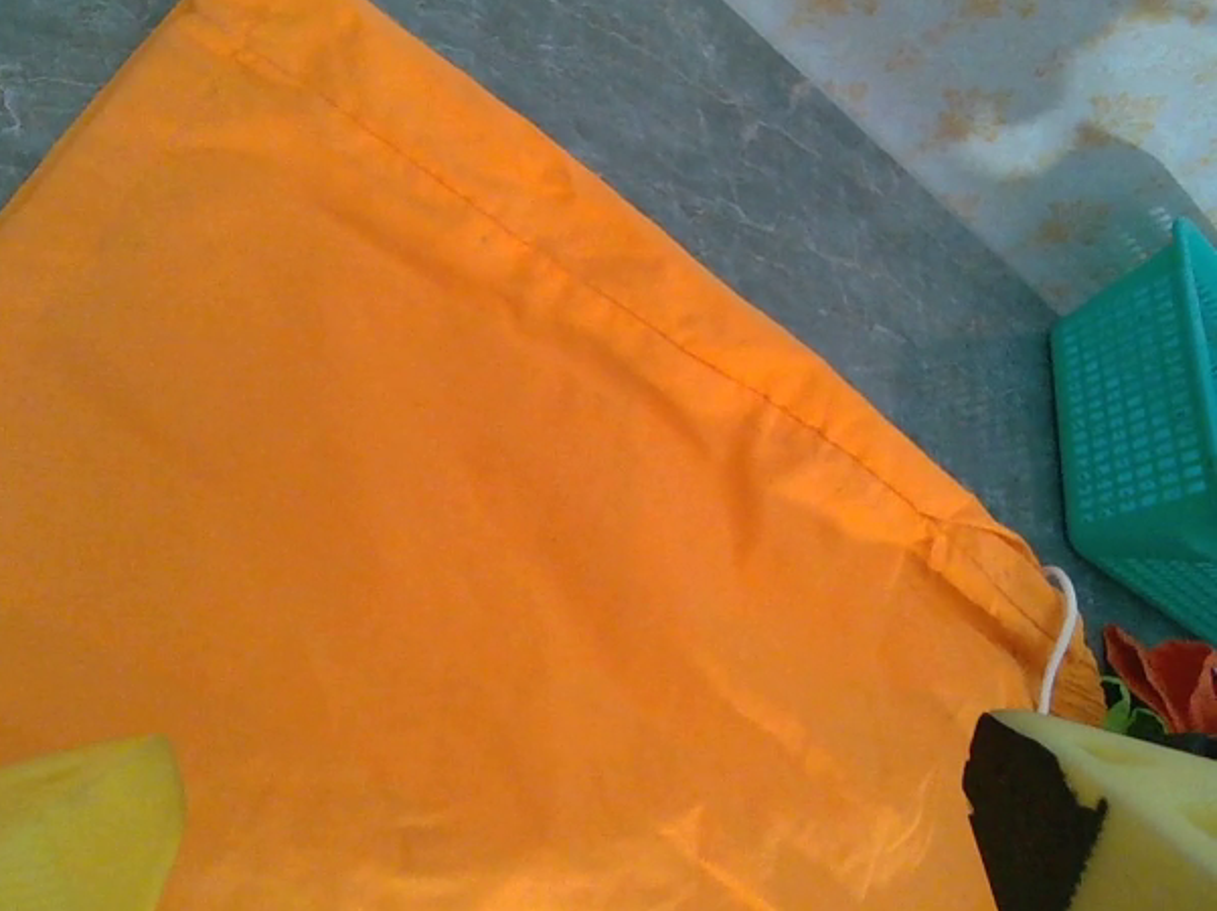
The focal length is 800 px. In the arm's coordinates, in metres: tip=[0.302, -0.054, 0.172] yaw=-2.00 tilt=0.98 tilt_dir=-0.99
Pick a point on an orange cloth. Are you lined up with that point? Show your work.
Orange cloth: at (359, 468)
Spot straight below the gripper: (230, 742)
Gap right in the image ≈ 0.030 m
Gap up in the image ≈ 0.080 m
Image right, in the arm's axes = (cos(yaw), sin(yaw)) = (cos(-2.00), sin(-2.00)) = (-0.416, -0.909)
Image up, in the arm's axes = (-sin(yaw), cos(yaw)) = (0.909, -0.416)
Move = gap right × image right + gap up × image up = 0.030 × (-0.416, -0.909) + 0.080 × (0.909, -0.416) = (0.060, -0.061) m
Goal = tip + move = (0.302, -0.054) + (0.060, -0.061) = (0.362, -0.115) m
Length of the move = √(0.060² + (-0.061)²) = 0.086 m
Lined up (within 0.02 m)? 0.086 ≥ 0.02, so no
